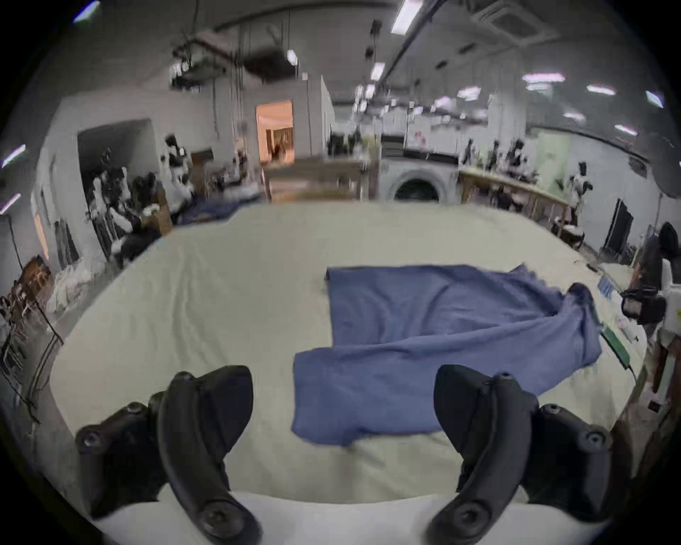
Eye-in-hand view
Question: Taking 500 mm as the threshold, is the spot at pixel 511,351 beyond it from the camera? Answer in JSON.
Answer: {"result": false}

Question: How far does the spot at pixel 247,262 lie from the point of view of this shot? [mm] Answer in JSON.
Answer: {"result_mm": 475}

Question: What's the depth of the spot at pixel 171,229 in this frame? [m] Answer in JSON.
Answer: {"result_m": 2.21}

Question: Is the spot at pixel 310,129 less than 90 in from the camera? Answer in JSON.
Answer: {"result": false}

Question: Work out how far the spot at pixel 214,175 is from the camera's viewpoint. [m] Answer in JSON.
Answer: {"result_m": 3.34}

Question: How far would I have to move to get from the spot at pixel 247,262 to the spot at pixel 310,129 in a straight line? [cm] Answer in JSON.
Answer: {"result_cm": 603}

